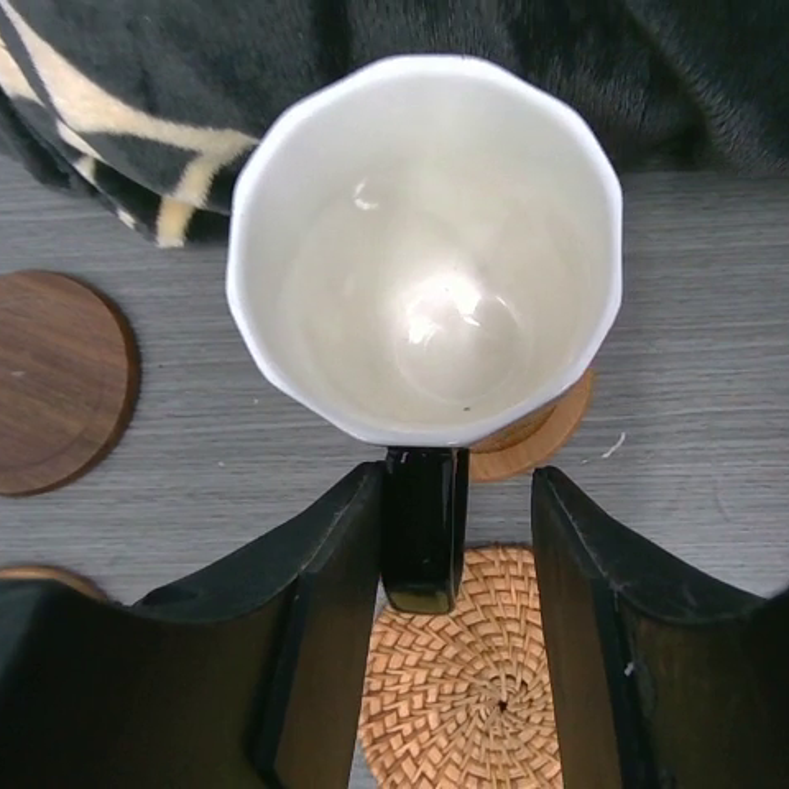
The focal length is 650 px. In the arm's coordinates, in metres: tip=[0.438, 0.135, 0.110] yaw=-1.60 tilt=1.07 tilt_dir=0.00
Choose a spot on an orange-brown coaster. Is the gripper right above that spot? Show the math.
Orange-brown coaster: pixel (528, 442)
Going straight down, the gripper lands at: (456, 479)
Gap right in the picture ≈ 0.020 m
Gap up in the picture ≈ 0.021 m
Picture right, in the arm's axes = (cos(yaw), sin(yaw)) = (cos(-1.60), sin(-1.60)) = (-0.029, -1.000)
Picture up, in the arm's axes = (-sin(yaw), cos(yaw)) = (1.000, -0.029)
Move = gap right × picture right + gap up × picture up = 0.020 × (-0.029, -1.000) + 0.021 × (1.000, -0.029) = (0.020, -0.021) m
Target = tip + move = (0.438, 0.135) + (0.020, -0.021) = (0.458, 0.114) m
Length of the move = √(0.020² + (-0.021)²) = 0.029 m
Lined up (within 0.02 m)? 0.029 ≥ 0.02, so no
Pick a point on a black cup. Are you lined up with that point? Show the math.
Black cup: pixel (426, 480)
Going straight down, the gripper lands at: (456, 479)
Gap right in the picture ≈ -0.006 m
Gap up in the picture ≈ 0.000 m
Picture right, in the arm's axes = (cos(yaw), sin(yaw)) = (cos(-1.60), sin(-1.60)) = (-0.029, -1.000)
Picture up, in the arm's axes = (-sin(yaw), cos(yaw)) = (1.000, -0.029)
Move = gap right × picture right + gap up × picture up = -0.006 × (-0.029, -1.000) + 0.000 × (1.000, -0.029) = (0.000, 0.006) m
Target = tip + move = (0.438, 0.135) + (0.000, 0.006) = (0.438, 0.141) m
Length of the move = √(0.000² + 0.006²) = 0.006 m
Lined up (within 0.02 m)? 0.006 < 0.02, so yes
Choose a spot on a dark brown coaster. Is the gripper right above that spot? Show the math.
Dark brown coaster: pixel (41, 349)
Going straight down, the gripper lands at: (456, 479)
Gap right in the picture ≈ -0.169 m
Gap up in the picture ≈ 0.058 m
Picture right, in the arm's axes = (cos(yaw), sin(yaw)) = (cos(-1.60), sin(-1.60)) = (-0.029, -1.000)
Picture up, in the arm's axes = (-sin(yaw), cos(yaw)) = (1.000, -0.029)
Move = gap right × picture right + gap up × picture up = -0.169 × (-0.029, -1.000) + 0.058 × (1.000, -0.029) = (0.063, 0.167) m
Target = tip + move = (0.438, 0.135) + (0.063, 0.167) = (0.501, 0.302) m
Length of the move = √(0.063² + 0.167²) = 0.178 m
Lined up (within 0.02 m)? 0.178 ≥ 0.02, so no
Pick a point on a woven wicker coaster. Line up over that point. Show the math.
Woven wicker coaster: pixel (459, 694)
Going straight down, the gripper lands at: (456, 479)
Gap right in the picture ≈ -0.005 m
Gap up in the picture ≈ -0.068 m
Picture right, in the arm's axes = (cos(yaw), sin(yaw)) = (cos(-1.60), sin(-1.60)) = (-0.029, -1.000)
Picture up, in the arm's axes = (-sin(yaw), cos(yaw)) = (1.000, -0.029)
Move = gap right × picture right + gap up × picture up = -0.005 × (-0.029, -1.000) + (-0.068) × (1.000, -0.029) = (-0.068, 0.007) m
Target = tip + move = (0.438, 0.135) + (-0.068, 0.007) = (0.370, 0.142) m
Length of the move = √((-0.068)² + 0.007²) = 0.068 m
Lined up before moving (within 0.02 m)? 0.068 ≥ 0.02, so no
